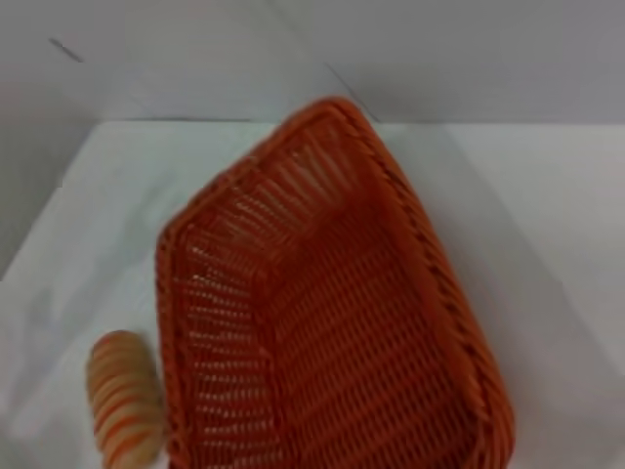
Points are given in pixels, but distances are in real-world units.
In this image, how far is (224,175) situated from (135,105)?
37.0cm

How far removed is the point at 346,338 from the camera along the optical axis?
41.6 cm

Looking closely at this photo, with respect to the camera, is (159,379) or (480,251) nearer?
(480,251)

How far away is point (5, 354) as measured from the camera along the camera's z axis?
736 millimetres

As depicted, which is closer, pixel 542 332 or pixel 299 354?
pixel 542 332

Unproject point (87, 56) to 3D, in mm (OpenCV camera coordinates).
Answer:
(-261, -202, 672)

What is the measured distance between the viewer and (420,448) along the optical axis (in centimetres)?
34.7

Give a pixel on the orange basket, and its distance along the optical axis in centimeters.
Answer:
(332, 331), 42.6 centimeters

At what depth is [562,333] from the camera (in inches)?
13.21

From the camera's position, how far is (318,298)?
1.477 ft

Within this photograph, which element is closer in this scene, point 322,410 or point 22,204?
point 322,410

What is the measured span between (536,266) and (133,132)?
0.62 metres

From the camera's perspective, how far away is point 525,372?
0.34m

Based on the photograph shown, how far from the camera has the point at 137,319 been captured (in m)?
0.60

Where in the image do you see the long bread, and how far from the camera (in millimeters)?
(123, 408), 483 millimeters

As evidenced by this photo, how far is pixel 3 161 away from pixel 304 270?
859 mm

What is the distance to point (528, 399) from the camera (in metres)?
0.33

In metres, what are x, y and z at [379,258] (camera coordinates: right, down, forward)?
(0.045, 0.017, 0.437)

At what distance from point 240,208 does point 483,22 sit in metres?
0.22
